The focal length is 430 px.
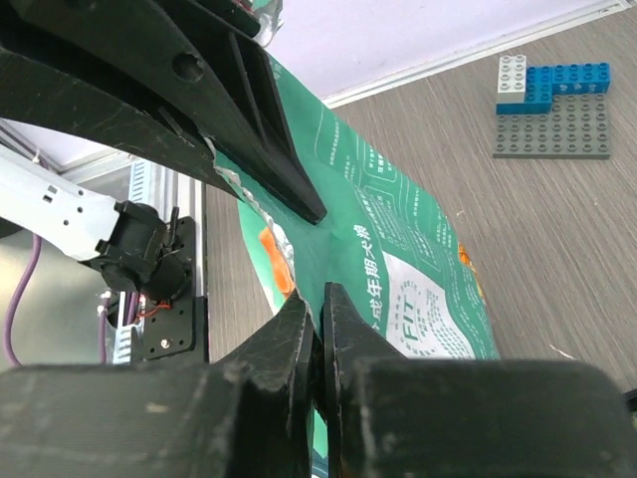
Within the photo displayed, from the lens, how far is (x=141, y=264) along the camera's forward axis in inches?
18.33

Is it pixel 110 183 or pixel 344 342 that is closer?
pixel 344 342

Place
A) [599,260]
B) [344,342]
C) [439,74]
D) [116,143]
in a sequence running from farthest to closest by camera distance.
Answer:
[439,74] → [599,260] → [116,143] → [344,342]

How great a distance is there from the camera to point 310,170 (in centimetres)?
20.4

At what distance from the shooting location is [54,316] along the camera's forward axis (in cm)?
62.0

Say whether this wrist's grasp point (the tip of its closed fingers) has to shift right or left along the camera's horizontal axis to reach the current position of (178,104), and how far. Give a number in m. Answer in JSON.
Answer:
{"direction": "left", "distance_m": 0.044}

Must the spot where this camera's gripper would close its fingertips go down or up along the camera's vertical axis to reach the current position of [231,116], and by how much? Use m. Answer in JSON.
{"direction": "up", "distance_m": 0.058}

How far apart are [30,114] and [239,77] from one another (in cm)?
7.1

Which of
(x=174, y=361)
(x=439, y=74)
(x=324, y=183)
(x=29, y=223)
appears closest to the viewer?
(x=324, y=183)

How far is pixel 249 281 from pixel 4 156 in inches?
11.22

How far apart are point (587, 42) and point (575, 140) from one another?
0.184 meters

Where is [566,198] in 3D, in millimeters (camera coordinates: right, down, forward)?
(283, -46, 481)

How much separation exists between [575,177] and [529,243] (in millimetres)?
103

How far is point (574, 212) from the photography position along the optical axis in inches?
18.53

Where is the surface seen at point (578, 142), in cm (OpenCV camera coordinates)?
(31.0, -11.4, 50.2)

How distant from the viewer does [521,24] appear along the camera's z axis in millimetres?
676

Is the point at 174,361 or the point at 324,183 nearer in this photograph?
the point at 324,183

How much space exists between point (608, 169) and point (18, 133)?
2.829ft

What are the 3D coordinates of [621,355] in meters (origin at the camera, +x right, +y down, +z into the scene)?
(0.283, 0.108, 0.391)

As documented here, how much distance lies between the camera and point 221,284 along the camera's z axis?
1.853ft

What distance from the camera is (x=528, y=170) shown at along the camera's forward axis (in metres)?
0.513

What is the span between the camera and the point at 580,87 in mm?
523

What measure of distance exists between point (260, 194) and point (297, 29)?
572 millimetres

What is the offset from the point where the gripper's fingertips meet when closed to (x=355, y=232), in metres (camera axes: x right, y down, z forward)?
(0.016, -0.020, 0.040)

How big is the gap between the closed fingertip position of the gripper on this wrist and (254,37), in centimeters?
11.1

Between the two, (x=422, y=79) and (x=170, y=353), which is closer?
(x=170, y=353)

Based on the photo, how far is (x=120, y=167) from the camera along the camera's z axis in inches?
29.17
